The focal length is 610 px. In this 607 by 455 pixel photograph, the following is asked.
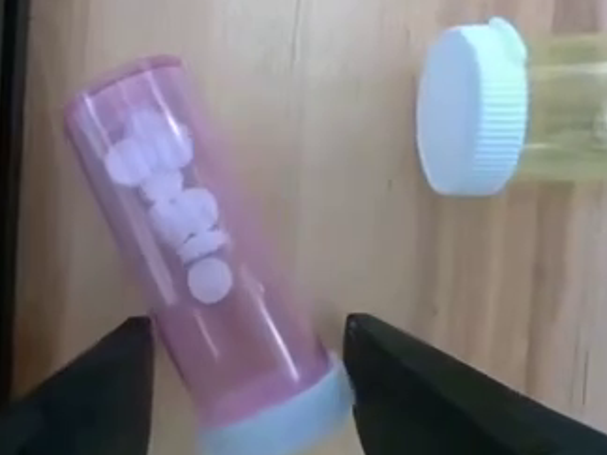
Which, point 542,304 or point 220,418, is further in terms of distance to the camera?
point 542,304

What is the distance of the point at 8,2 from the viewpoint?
9.9 cm

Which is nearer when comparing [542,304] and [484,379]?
[484,379]

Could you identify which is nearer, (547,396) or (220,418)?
(220,418)

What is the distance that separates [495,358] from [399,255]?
0.03 meters

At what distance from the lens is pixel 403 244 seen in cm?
11.5

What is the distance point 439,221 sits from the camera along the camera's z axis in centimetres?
11.6

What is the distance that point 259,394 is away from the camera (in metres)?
0.10

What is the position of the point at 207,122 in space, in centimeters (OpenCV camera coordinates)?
(-1.7, -1.8, 10.5)

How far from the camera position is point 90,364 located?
0.262ft

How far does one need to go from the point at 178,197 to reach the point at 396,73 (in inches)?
1.85

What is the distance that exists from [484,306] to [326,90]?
0.05m

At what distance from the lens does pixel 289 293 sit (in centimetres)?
11.2

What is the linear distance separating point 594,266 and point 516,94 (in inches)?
1.70

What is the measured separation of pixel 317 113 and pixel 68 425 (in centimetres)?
7.1

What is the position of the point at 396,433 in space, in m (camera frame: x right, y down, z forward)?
(0.013, 0.029, 0.088)

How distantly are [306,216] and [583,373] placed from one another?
5.8cm

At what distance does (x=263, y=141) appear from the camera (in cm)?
11.1

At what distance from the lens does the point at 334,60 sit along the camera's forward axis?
0.11 m

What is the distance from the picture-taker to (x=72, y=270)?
10.7 cm

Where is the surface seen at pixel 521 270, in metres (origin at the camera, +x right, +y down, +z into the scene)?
(0.039, 0.008, 0.118)
